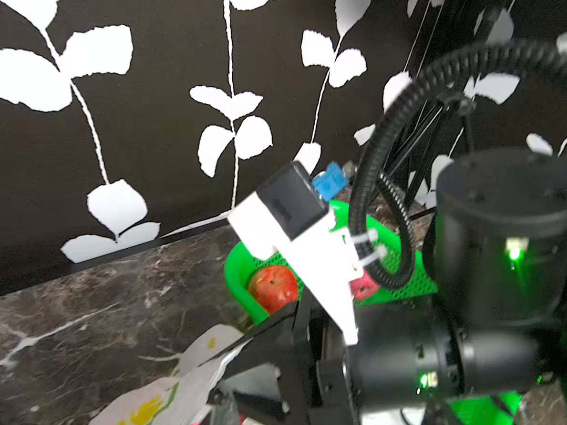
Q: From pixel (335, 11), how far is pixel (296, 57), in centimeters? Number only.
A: 9
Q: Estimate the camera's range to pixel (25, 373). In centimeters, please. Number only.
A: 40
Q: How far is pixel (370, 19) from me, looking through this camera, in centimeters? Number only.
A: 58
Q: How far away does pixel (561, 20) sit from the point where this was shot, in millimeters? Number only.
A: 506
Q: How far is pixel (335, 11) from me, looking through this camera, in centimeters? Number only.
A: 53
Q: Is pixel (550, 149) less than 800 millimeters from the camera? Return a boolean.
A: true
